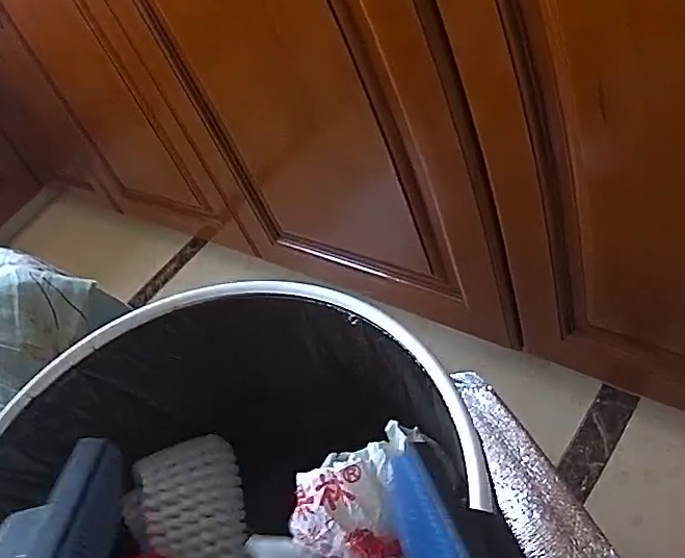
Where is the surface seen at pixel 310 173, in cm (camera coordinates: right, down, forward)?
(-3.7, -12.4, 74.6)

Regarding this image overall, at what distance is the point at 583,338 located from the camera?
0.638m

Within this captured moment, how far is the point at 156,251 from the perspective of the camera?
3.933ft

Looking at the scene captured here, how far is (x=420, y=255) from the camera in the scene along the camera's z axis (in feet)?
2.377

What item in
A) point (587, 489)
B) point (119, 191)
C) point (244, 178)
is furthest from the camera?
point (119, 191)

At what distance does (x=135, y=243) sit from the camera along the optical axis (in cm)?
125.0

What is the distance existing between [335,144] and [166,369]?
0.453m

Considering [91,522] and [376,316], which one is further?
[376,316]

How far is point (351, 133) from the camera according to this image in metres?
0.639

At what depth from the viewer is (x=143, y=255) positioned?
1.205 metres

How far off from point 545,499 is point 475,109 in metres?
0.308

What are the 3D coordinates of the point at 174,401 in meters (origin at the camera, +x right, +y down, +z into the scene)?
(-0.073, 0.053, 0.269)

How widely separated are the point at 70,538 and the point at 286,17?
55.0 cm

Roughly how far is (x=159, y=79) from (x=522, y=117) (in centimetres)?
49.9

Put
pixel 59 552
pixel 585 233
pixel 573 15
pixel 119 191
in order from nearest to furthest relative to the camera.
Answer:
pixel 59 552 → pixel 573 15 → pixel 585 233 → pixel 119 191

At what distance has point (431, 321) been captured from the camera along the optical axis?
32.36 inches

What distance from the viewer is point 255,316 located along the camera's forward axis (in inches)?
9.72

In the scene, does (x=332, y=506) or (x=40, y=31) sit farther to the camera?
(x=40, y=31)

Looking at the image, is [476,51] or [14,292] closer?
[14,292]

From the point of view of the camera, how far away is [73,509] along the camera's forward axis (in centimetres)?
9.4

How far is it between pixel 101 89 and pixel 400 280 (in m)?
0.555

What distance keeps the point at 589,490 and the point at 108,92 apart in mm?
859

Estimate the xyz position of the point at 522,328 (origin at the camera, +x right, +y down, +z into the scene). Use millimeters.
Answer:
(202, 54, 697)
